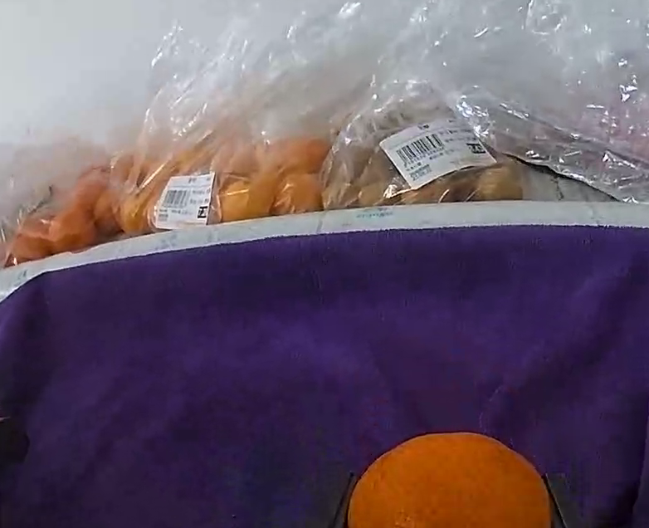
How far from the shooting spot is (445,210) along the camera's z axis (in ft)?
0.72

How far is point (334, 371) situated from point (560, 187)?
13.9cm

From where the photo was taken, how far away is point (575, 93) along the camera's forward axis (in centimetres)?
21.6

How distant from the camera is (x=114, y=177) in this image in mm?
393

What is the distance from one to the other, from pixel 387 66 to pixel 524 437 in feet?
0.75

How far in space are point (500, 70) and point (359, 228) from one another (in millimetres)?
115

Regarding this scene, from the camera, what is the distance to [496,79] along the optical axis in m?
0.24

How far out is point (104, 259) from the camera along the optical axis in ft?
0.88

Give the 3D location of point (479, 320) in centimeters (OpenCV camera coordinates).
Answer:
(5.8, 2.1, 18.6)

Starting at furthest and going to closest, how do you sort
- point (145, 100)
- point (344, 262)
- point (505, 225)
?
point (145, 100) → point (344, 262) → point (505, 225)

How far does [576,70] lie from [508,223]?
100 mm

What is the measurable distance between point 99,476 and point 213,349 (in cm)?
7.6

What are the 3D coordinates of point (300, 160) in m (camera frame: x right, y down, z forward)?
(-0.016, -0.062, 0.304)

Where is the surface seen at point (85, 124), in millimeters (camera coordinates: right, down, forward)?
(-217, -129, 411)

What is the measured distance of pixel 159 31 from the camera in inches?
13.76

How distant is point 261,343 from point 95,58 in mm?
319

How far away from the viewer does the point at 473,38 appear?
0.848ft

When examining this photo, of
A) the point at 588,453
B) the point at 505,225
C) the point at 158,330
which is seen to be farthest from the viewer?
the point at 158,330

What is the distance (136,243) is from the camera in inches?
10.92

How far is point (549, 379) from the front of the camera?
0.15 metres

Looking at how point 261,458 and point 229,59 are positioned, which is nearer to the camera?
point 261,458

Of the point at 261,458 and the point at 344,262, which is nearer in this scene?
the point at 261,458

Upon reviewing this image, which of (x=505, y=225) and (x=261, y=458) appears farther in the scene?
(x=505, y=225)
